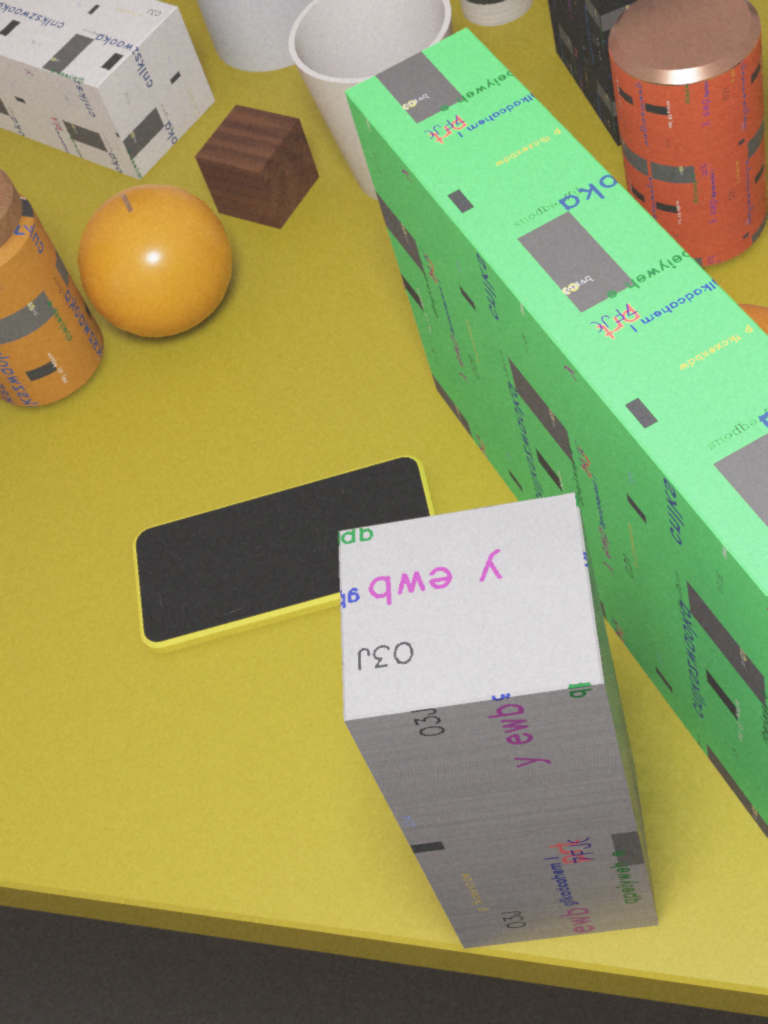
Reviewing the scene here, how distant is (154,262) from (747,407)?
1.221ft

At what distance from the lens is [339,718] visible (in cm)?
65.9

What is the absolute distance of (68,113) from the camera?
87.8 centimetres

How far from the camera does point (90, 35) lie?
2.829 feet

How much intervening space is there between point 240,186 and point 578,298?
1.176 ft

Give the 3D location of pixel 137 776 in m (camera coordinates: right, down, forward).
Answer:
(-0.106, 0.114, 0.664)

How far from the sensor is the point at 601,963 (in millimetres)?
574

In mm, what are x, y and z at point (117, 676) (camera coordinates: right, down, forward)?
(-120, 74, 696)

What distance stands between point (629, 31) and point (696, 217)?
94mm

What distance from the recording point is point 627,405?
483 millimetres

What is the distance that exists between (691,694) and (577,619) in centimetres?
15.9

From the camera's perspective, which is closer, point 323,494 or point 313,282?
point 323,494

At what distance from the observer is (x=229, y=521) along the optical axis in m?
0.722

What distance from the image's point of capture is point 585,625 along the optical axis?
437 mm

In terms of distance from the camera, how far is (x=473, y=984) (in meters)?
1.225

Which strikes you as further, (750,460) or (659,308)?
(659,308)
